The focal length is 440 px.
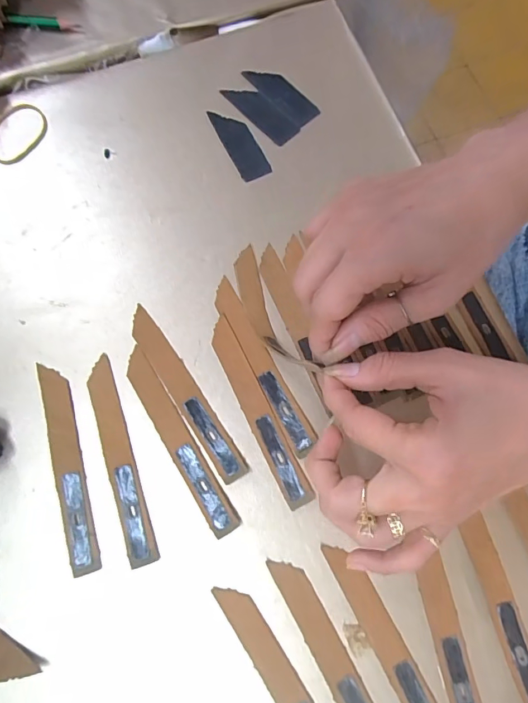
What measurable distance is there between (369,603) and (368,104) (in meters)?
0.341

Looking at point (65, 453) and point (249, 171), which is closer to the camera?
point (65, 453)

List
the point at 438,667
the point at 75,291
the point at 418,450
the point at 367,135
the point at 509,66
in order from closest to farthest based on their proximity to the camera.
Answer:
the point at 418,450
the point at 438,667
the point at 75,291
the point at 367,135
the point at 509,66

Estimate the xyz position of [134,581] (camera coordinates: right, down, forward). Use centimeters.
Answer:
(-7.3, 13.0, 24.2)

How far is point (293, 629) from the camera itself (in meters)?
0.237

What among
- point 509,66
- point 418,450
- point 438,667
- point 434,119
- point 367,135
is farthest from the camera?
point 509,66

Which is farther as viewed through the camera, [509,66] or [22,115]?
[509,66]

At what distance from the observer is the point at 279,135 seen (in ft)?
1.077

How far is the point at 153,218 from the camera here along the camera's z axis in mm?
310

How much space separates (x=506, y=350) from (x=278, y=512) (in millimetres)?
178

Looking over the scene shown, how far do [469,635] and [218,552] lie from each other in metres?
0.146

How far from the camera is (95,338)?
0.284m

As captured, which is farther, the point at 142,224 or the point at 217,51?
the point at 217,51

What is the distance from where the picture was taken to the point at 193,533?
25.1cm

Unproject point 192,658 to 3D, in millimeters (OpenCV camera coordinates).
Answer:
(-39, 168, 233)

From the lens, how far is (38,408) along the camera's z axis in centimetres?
27.0

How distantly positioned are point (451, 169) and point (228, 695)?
0.292m

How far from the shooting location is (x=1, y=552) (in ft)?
0.813

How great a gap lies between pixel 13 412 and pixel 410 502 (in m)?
0.237

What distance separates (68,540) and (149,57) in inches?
14.07

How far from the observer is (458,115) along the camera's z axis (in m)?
1.172

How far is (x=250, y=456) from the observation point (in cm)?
26.4

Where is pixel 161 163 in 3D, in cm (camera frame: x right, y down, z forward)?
(-7.5, -13.8, 32.4)
